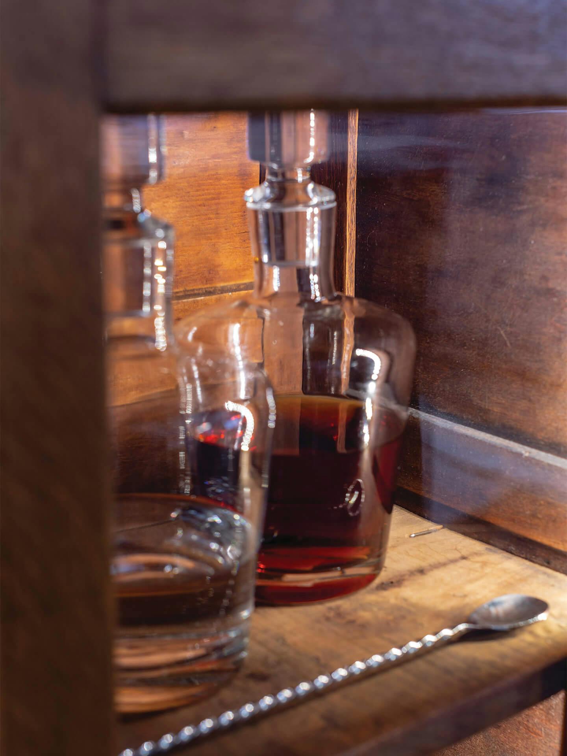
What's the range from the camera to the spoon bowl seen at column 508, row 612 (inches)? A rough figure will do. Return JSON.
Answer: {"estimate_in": 24}
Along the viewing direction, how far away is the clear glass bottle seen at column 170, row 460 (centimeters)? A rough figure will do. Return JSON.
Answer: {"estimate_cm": 59}
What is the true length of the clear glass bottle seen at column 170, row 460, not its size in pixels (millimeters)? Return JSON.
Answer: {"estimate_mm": 234}
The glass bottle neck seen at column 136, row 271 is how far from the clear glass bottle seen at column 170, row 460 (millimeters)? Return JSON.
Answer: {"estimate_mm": 123}
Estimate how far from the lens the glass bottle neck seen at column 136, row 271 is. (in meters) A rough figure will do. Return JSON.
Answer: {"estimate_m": 0.49}
